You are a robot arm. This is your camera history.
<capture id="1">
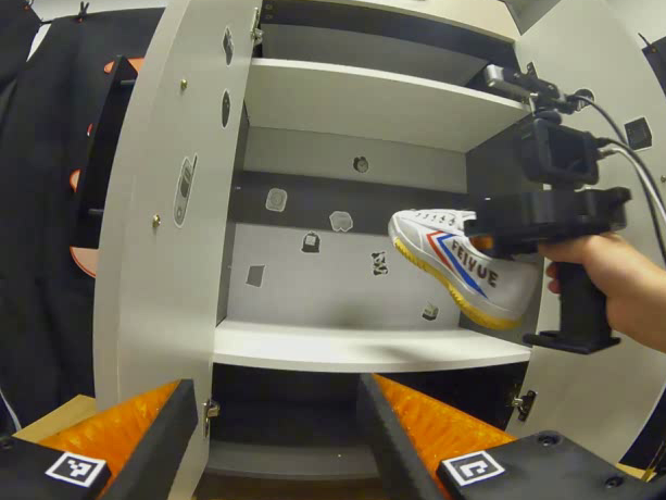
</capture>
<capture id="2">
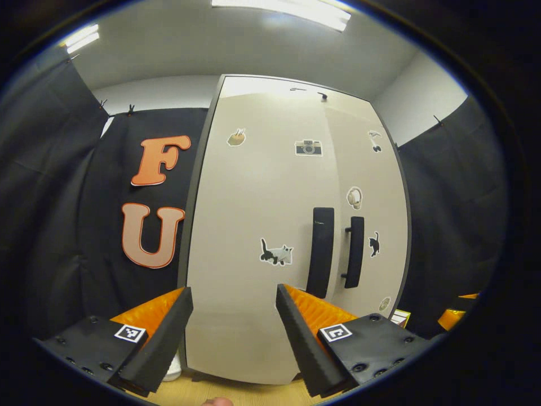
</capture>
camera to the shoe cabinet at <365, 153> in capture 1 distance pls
69 centimeters

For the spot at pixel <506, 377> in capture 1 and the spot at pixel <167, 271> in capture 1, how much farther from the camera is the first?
30 centimeters

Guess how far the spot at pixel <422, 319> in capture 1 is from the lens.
69 centimeters

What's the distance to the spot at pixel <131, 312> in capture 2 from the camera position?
7 centimeters

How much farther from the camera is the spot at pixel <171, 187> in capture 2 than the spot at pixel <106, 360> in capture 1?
51 centimeters

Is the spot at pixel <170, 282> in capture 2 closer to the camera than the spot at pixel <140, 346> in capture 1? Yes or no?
No

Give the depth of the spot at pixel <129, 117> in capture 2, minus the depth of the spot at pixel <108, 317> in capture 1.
53 centimeters

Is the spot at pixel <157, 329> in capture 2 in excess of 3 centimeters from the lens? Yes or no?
Yes

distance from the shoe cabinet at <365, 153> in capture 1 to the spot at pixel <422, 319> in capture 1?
40 centimeters

